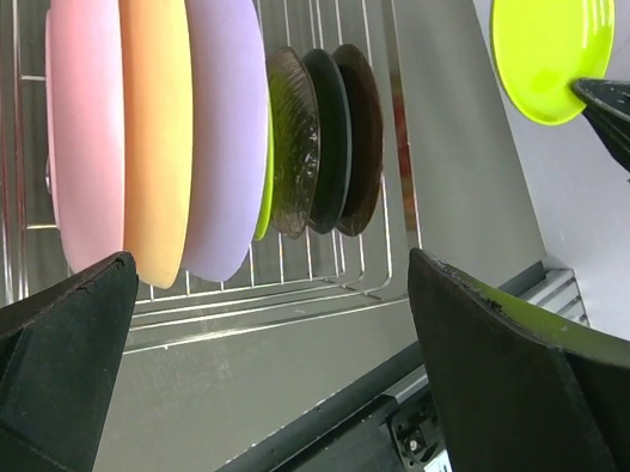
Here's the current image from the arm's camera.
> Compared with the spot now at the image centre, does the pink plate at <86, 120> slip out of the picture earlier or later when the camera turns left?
later
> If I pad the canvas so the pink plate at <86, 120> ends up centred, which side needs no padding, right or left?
right
